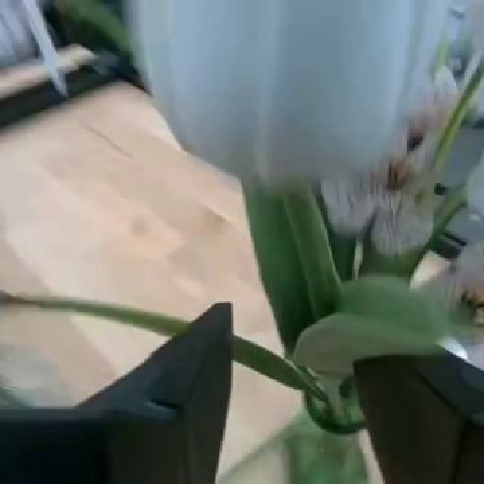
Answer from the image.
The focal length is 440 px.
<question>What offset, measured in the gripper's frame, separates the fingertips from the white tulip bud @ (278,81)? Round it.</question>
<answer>Estimate: 0.01 m to the left, 0.06 m up and 0.03 m back.</answer>
